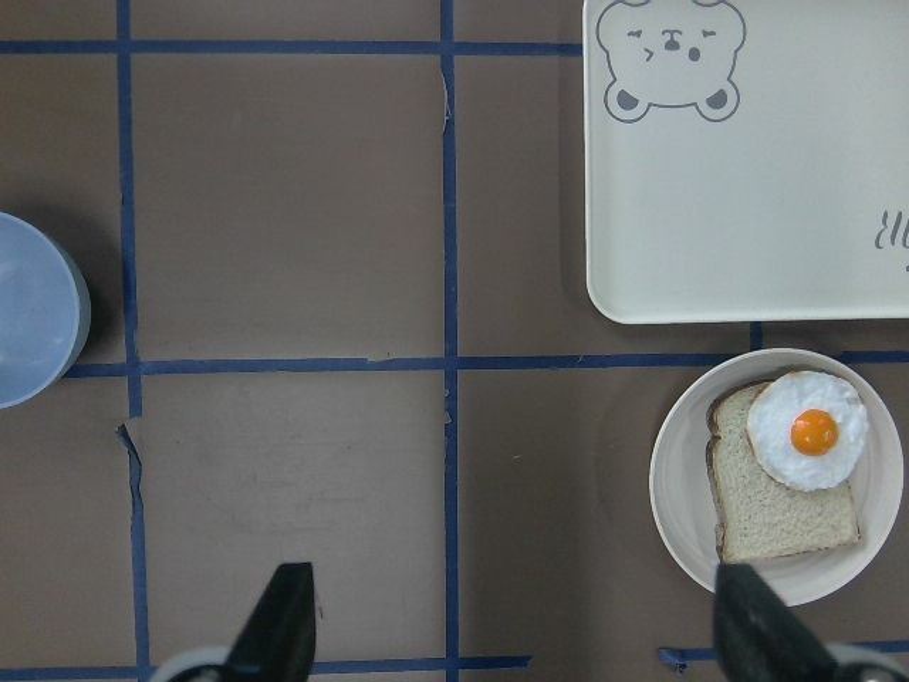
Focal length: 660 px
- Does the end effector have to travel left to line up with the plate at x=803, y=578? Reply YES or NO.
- NO
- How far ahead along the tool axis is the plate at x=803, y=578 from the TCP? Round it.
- The gripper's remaining advance to be level with the plate at x=803, y=578 is 33 cm.
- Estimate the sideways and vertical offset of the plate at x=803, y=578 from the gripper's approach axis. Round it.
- The sideways and vertical offset from the gripper's axis to the plate at x=803, y=578 is 25 cm to the right and 16 cm down.
